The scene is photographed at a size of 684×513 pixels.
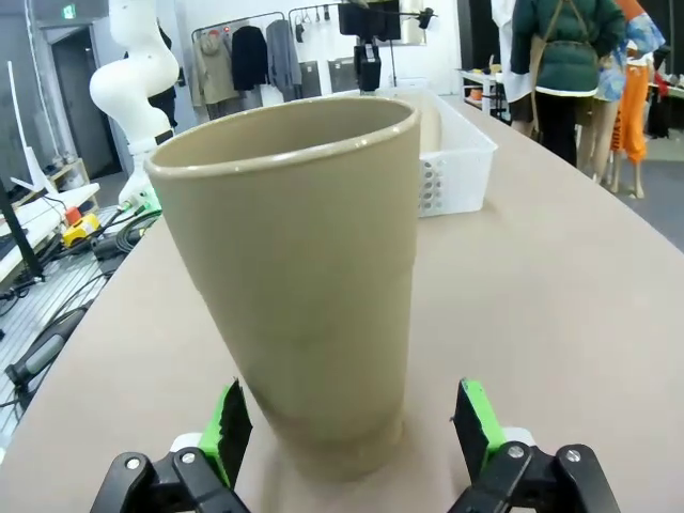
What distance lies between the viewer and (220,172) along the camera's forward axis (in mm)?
80

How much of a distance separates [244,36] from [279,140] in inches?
149.88

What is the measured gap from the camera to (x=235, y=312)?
10.8 centimetres

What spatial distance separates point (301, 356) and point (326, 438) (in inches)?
2.00

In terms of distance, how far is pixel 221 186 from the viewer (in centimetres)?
8.2

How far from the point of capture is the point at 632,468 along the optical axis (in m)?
0.14

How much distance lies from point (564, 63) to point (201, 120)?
10.997ft

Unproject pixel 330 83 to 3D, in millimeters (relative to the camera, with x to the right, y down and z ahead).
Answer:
(-127, -1821, 3499)

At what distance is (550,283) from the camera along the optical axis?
27.8cm

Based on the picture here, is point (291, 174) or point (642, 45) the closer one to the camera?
point (291, 174)

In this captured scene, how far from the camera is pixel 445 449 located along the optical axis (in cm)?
18.0

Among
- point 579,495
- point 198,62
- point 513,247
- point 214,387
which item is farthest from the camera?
point 198,62

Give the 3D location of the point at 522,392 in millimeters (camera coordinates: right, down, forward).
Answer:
(103, 71, 201)

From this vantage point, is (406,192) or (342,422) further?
(342,422)

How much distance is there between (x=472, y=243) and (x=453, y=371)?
0.15 metres

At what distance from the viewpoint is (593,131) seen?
1.79m

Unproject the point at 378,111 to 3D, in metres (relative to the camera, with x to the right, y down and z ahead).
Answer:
(0.013, -0.057, 0.132)

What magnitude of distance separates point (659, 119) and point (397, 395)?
17.119ft

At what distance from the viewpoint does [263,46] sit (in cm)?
323.8

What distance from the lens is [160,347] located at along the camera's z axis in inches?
10.58

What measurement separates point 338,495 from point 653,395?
7.65 inches

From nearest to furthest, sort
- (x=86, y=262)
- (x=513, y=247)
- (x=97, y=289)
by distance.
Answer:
(x=513, y=247) < (x=97, y=289) < (x=86, y=262)
